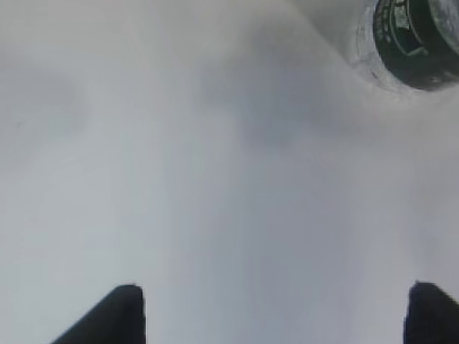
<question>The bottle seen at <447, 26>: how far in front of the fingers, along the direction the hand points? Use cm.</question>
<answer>11.9 centimetres more.</answer>
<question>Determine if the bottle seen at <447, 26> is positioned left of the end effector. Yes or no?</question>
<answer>No.</answer>
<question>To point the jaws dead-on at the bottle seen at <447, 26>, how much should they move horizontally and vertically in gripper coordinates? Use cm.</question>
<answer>Move 6.6 centimetres to the right and 5.0 centimetres up.</answer>
